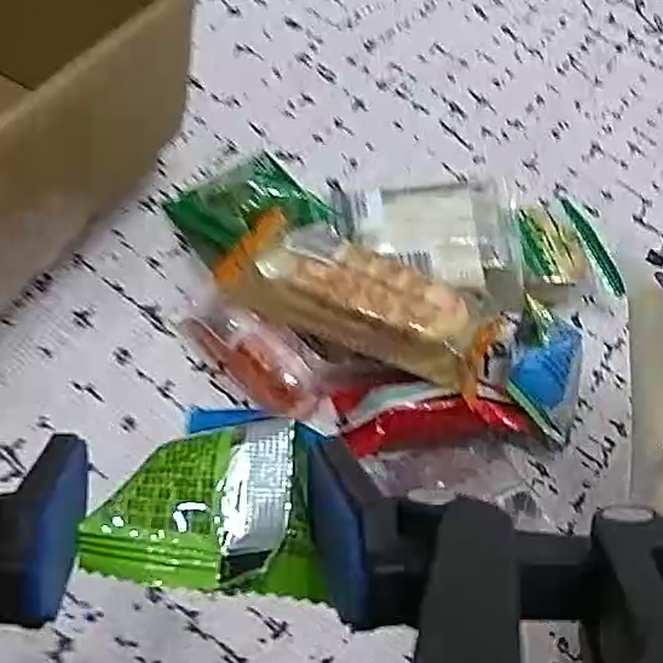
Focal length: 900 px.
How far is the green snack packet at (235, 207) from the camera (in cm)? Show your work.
Actual size ≈ 5.4 cm
Edge pixels: (175, 227), (301, 186)
Apparent size = √((301 − 175)² + (227 − 186)²) = 133 px
Distance from the camera = focal length × actual size ÷ apparent size = 900 × 5.4 ÷ 133 = 36.5 cm
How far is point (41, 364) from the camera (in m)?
0.324
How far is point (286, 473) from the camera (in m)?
0.141
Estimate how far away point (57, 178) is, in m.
0.301
